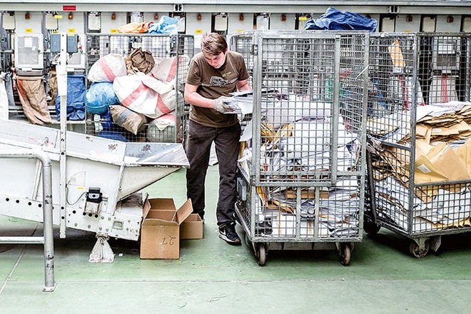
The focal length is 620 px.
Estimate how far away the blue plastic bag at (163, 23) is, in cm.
632.0
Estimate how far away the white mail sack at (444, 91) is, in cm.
551.6
